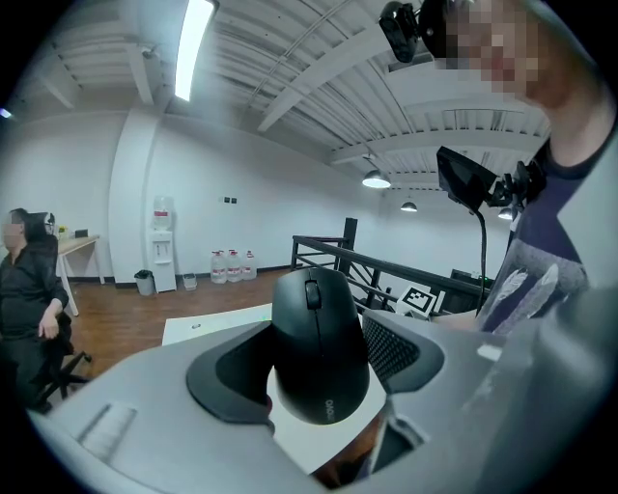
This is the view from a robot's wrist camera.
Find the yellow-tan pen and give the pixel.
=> I'd need a view that shows the yellow-tan pen, and this one doesn't.
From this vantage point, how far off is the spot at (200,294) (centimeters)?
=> Approximately 172 cm
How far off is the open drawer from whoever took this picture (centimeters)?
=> The camera can't see the open drawer from here.
